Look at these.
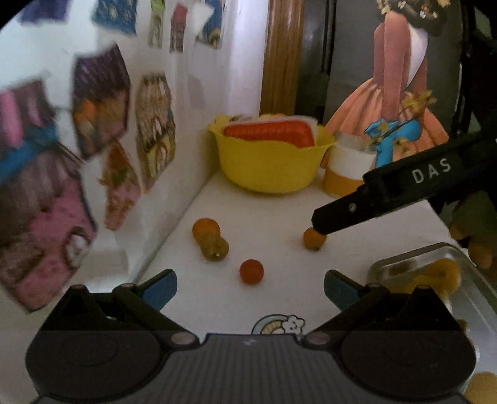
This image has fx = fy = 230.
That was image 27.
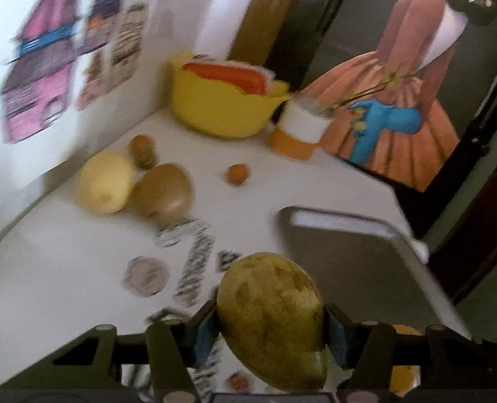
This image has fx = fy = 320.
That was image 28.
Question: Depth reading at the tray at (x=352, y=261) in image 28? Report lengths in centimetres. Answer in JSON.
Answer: {"result_cm": 35.0}

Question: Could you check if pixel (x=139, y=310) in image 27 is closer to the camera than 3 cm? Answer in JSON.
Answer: {"result": false}

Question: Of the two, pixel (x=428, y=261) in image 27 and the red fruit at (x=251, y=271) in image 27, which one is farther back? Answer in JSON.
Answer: {"result": "pixel (x=428, y=261) in image 27"}

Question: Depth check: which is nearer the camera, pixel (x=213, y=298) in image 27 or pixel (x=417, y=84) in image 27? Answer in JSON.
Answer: {"result": "pixel (x=213, y=298) in image 27"}

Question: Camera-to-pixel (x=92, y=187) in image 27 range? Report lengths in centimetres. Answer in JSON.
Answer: {"result_cm": 11.5}

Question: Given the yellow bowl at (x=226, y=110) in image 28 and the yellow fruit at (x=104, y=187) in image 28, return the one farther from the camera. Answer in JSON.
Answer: {"result": "yellow bowl"}

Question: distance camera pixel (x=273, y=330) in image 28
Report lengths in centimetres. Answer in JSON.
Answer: {"result_cm": 11.9}

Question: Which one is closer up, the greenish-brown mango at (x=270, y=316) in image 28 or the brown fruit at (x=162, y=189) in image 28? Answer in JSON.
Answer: {"result": "greenish-brown mango"}

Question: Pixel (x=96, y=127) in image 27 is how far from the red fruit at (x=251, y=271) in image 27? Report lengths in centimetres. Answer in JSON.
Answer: {"result_cm": 17.5}

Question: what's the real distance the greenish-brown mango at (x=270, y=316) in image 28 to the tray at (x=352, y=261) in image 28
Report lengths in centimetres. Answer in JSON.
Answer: {"result_cm": 25.7}

